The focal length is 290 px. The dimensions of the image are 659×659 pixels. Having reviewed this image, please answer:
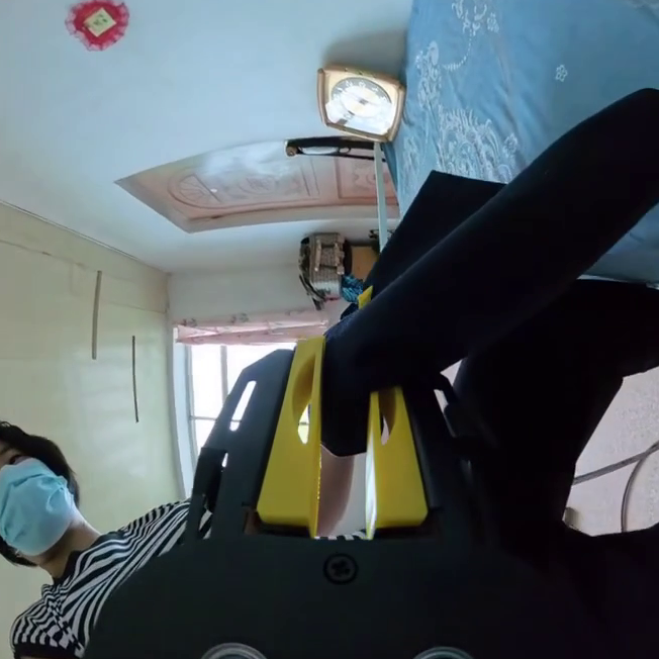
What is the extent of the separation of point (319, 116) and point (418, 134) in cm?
64.1

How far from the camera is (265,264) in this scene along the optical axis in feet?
11.056

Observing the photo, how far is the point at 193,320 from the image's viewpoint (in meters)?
3.526

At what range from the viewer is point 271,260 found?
326.4 centimetres

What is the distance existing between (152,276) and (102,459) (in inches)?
88.84

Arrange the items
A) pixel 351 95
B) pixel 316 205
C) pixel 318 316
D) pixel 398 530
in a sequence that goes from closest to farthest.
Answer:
pixel 398 530, pixel 351 95, pixel 316 205, pixel 318 316

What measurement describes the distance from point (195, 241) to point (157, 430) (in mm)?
2463

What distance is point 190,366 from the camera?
3.787 meters

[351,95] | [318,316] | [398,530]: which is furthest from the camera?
[318,316]

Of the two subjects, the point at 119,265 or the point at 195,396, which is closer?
the point at 119,265

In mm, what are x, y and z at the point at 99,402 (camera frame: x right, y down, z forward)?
(-2421, 710, 2380)

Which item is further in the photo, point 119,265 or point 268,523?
point 119,265

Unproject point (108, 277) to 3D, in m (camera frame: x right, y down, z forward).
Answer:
(-2.382, -0.598, 2.555)

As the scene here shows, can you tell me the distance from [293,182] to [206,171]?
1.997 feet

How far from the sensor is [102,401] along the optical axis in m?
2.422

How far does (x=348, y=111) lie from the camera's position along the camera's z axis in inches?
41.39

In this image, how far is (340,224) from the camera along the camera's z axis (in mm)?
2416

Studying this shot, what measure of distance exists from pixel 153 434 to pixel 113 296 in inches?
70.47

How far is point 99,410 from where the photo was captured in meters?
2.366

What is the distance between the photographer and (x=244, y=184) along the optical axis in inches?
74.90

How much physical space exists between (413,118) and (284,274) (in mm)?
2675

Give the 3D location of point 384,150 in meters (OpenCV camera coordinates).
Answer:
(0.249, -0.852, 1.199)
